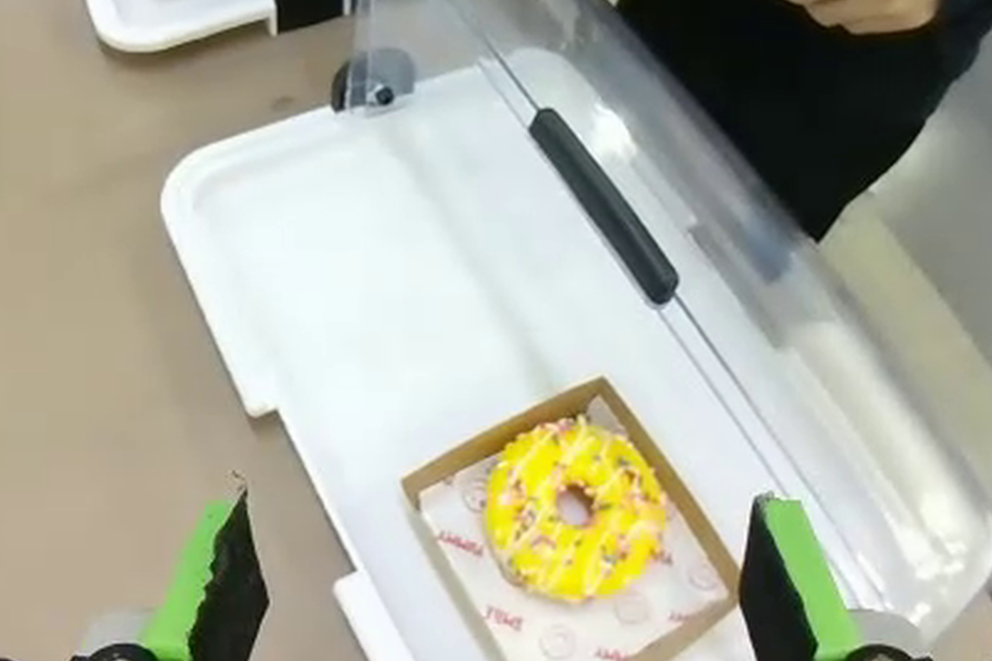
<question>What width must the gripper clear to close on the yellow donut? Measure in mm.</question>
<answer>92 mm</answer>
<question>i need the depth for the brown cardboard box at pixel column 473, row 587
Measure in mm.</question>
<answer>433 mm</answer>
